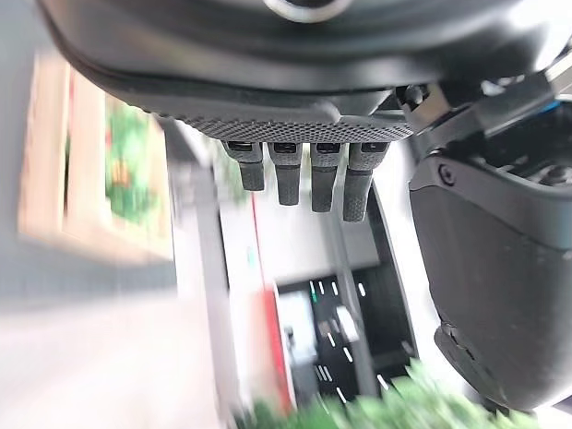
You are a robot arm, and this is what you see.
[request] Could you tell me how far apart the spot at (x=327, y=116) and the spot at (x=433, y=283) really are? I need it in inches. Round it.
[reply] 3 inches
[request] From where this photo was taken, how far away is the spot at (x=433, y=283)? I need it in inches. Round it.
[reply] 4 inches
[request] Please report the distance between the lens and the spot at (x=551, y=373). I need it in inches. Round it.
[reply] 3 inches
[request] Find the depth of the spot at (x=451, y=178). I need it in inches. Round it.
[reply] 3 inches
